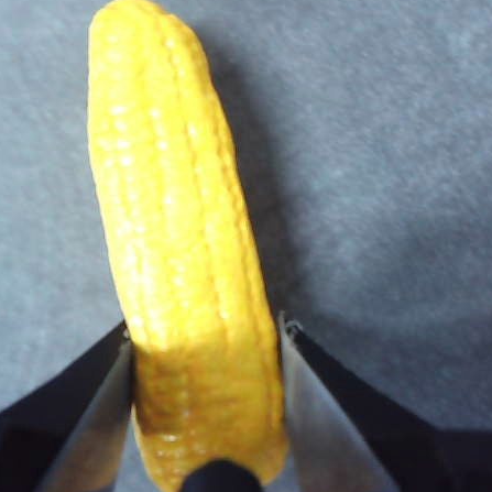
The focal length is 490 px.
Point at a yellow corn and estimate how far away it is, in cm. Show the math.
Position in the image: (185, 263)
Edges: (109, 255), (250, 231)
Apparent size = √((250 − 109)² + (255 − 231)²) = 143 px
Actual size ≈ 3.4 cm
Depth = focal length × actual size ÷ apparent size = 490 × 3.4 ÷ 143 = 11.7 cm
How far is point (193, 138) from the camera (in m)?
0.12
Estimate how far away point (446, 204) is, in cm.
14.2
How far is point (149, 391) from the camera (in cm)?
11.1
